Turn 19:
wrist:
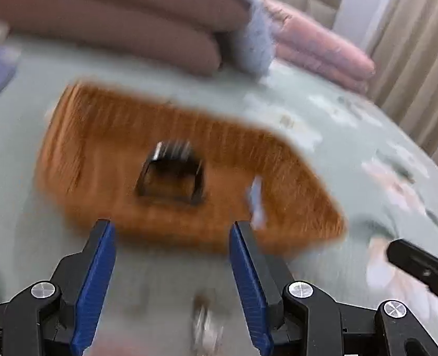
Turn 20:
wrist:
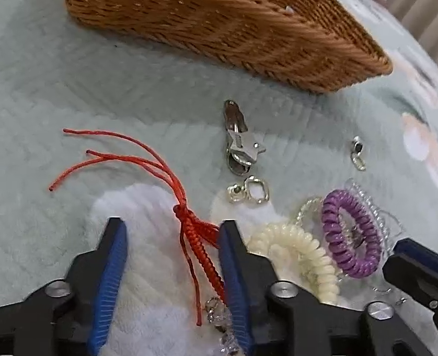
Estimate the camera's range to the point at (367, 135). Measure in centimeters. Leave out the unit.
28.4

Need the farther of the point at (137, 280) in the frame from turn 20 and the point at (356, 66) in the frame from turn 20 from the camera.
point at (356, 66) in the frame from turn 20

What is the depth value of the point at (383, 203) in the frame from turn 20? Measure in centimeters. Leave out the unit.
23.2

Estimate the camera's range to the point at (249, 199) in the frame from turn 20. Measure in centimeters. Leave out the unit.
16.9

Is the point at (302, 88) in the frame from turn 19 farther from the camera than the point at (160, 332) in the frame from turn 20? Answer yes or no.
Yes.

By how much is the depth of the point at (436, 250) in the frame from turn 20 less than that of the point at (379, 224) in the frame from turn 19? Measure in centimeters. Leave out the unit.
25.7

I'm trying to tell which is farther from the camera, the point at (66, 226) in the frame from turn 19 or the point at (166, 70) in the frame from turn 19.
point at (166, 70) in the frame from turn 19

